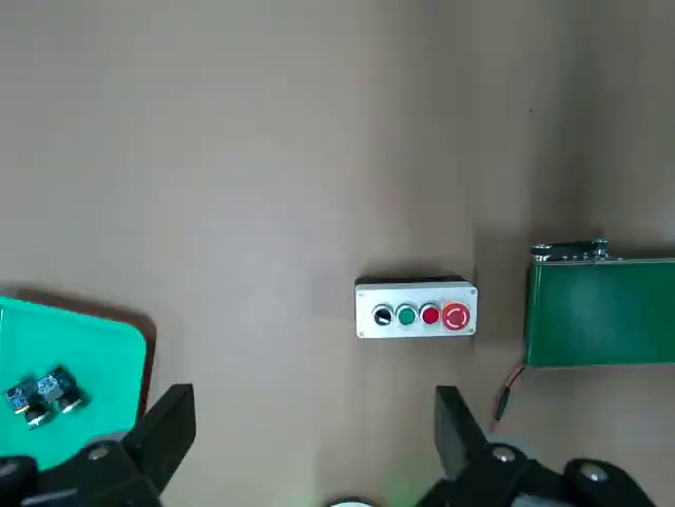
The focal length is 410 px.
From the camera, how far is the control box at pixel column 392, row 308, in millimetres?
Approx. 575mm.
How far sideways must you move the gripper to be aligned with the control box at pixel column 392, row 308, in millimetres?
76mm right.
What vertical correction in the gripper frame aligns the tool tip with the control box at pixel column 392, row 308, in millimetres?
72mm down.
